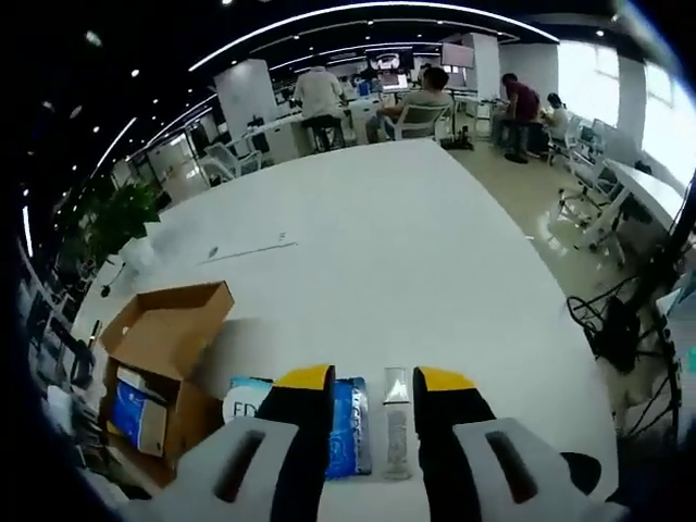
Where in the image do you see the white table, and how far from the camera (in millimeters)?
(381,251), 395 millimeters

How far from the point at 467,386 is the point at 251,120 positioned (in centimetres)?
580.5

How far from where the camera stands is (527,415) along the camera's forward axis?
0.171 metres

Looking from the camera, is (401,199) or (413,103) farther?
(413,103)

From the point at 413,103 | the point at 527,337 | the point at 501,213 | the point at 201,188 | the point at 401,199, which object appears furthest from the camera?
the point at 201,188

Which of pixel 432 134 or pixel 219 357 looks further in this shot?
pixel 432 134

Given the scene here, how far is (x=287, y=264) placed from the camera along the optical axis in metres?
0.411

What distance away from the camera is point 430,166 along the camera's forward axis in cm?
62.5

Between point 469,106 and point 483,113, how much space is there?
0.387 metres

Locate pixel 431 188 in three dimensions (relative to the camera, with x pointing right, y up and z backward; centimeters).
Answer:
(16.0, 19.0, -52.8)

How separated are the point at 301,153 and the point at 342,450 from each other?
10.575 ft

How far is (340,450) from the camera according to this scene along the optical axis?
0.150 m

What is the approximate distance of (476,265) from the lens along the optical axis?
34.0 centimetres

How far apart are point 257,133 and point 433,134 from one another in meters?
2.290

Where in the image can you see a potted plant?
[114, 219]

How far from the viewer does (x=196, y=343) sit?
0.202 metres

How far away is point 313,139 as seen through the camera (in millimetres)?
2496

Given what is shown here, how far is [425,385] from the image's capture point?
0.086 meters

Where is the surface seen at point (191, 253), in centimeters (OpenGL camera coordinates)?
(-49.5, 3.5, -51.7)

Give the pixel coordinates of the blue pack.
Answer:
(139, 414)
